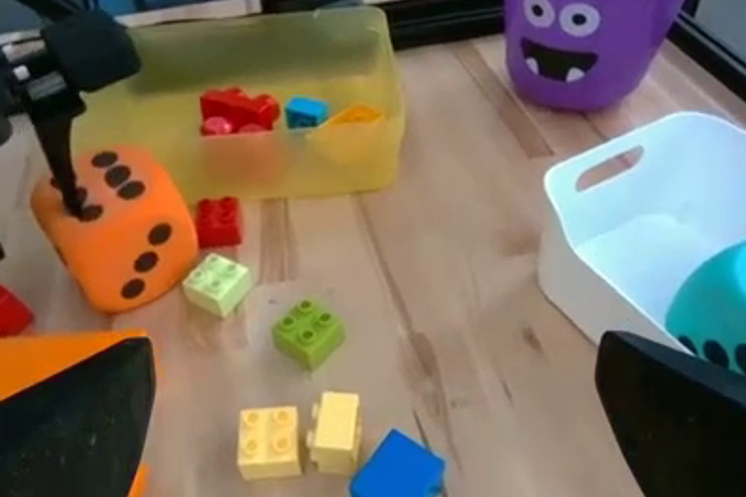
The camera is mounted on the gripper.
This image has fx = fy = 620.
(1) Moving your eyes downward from the top of the picture, which do you hit first: the die seen at (x=119, y=229) or the blue block seen at (x=382, y=484)?
Solution: The die
(2) If I'm facing the camera, should I look to my left or right of the die seen at (x=119, y=229) to find the blue block seen at (x=382, y=484)?
Solution: Left
(3) If the die seen at (x=119, y=229) had been mistakenly moved to exactly where the blue block seen at (x=382, y=484) is, which way would it need to go back in the image, left or right?
Solution: Left
